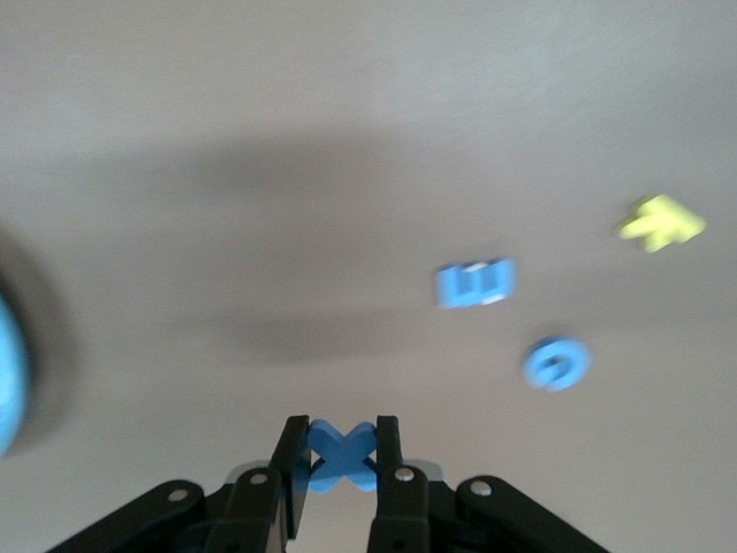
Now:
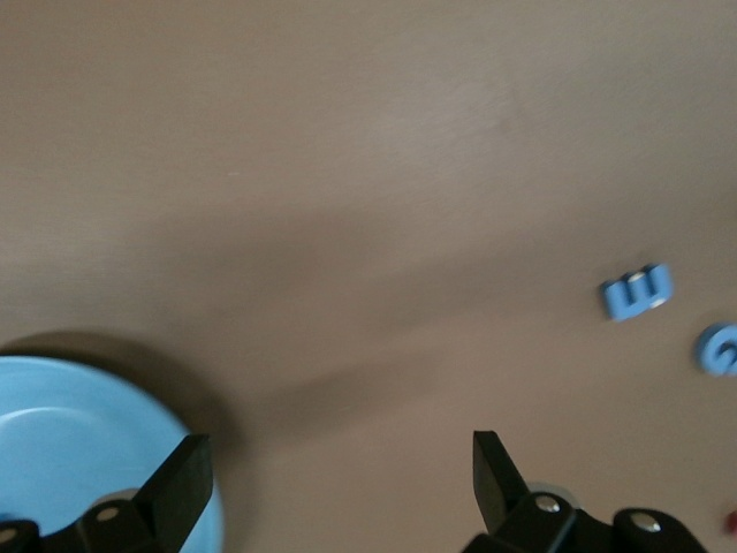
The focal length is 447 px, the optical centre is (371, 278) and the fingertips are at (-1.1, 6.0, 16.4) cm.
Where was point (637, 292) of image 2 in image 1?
[472, 283]
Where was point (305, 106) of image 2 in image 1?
out of view
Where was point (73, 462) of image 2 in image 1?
out of view
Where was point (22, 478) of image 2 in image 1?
out of view
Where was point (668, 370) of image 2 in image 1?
[489, 369]
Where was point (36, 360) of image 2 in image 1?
out of view
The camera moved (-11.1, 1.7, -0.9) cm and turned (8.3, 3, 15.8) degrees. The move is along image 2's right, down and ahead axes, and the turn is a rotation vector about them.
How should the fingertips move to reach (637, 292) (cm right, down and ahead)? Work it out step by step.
Same point in image 1: (472, 283)
Lens distortion: small
With the camera's turn undone = (472, 283) rotated by (-8.3, -3, -15.8) degrees = (455, 323)
Parallax in x = 455 − 637 = -182 px
Pixels from centre = 455 − 371 = 84 px
Depth = (focal length × move right − pixels from centre × move ahead) / parallax = (447 × (-11.1) − 84 × (-0.9)) / (-182) = (-4961.7 − (-75.6)) / (-182) = -4886.1 / (-182) = 26.8 cm
Right of the camera ≈ 16.2 cm
Down from the camera ≈ 0.9 cm
From the fingertips = (right, down, depth) − fingertips = (16.2, 0.9, 26.8) − (-1.1, 6.0, 16.4) = (17.3, -5.1, 10.4) cm
Between the fingers? no
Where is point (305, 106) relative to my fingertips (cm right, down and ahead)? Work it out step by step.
Same point in image 1: out of view, so can't triangulate
Estimated depth ≈ 23.4 cm
Right of the camera = (x − centre x) × depth / focal length = (305 − 371) × 23.4 / 447 = -3.5 cm
Down from the camera = (y − centre y) × depth / focal length = (106 − 278) × 23.4 / 447 = -9.0 cm
From the fingertips = (right, down, depth) − fingertips = (-3.5, -9.0, 23.4) − (-1.1, 6.0, 16.4) = (-2.4, -15.0, 7.0) cm
Between the fingers? no
